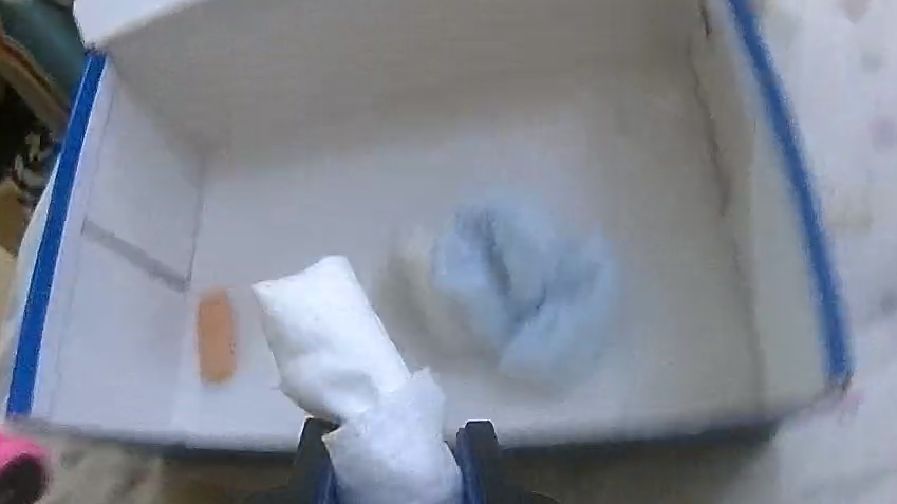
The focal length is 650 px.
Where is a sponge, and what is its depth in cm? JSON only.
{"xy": [215, 335], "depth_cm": 37.2}
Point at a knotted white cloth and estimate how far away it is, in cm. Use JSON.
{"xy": [362, 391], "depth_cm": 11.7}
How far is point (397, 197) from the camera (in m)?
0.37
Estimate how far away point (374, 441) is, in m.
0.11
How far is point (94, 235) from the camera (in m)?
0.33
